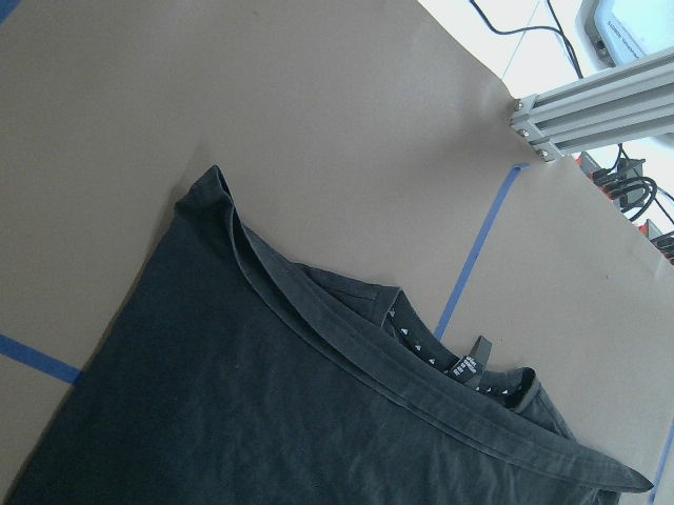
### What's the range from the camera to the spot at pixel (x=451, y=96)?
Roughly 45.2 cm from the viewpoint.

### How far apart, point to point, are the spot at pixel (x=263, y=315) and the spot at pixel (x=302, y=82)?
The distance is about 18.3 cm.

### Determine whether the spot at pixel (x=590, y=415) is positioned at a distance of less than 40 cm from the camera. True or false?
False

